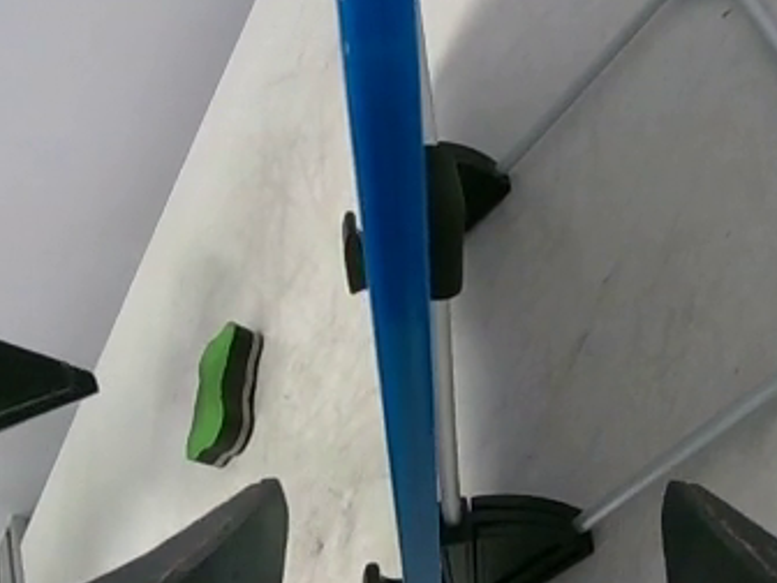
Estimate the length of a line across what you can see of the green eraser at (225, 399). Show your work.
True size ≈ 7.4 cm
Opposite edges: (215, 466), (237, 324)
Size in pixels = sqrt((237 - 215)^2 + (466 - 324)^2) = 144 px
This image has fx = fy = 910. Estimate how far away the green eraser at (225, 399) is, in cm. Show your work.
Depth = focal length * true size / size in pixels = 910 * 7.4 / 144 = 46.8 cm
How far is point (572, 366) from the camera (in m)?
0.266
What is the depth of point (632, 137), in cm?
27.7
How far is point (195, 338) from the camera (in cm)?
57.4
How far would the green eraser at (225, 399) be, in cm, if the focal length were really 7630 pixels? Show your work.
Depth = focal length * true size / size in pixels = 7630 * 7.4 / 144 = 392.1 cm
